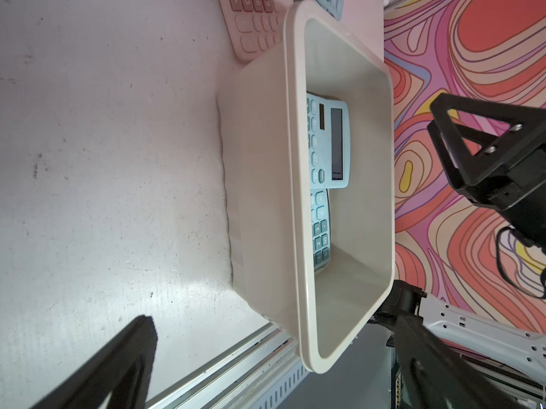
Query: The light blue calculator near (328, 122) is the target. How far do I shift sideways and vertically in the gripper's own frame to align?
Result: Right: 6 cm and up: 3 cm
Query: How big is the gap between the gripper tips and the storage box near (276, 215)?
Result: Approx. 11 cm
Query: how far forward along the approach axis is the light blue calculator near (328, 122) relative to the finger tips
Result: Approx. 27 cm
